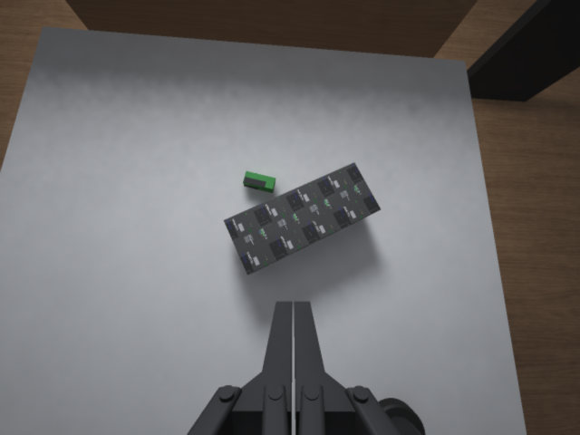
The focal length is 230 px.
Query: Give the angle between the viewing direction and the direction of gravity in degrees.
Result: 12°
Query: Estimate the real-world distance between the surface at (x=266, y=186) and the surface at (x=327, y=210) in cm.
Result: 12 centimetres
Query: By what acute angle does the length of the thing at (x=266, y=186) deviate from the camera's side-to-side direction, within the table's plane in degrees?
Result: 13°
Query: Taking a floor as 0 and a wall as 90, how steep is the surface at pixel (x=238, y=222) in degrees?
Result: 0°
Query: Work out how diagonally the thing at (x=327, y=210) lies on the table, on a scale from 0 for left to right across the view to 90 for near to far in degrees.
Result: 26°
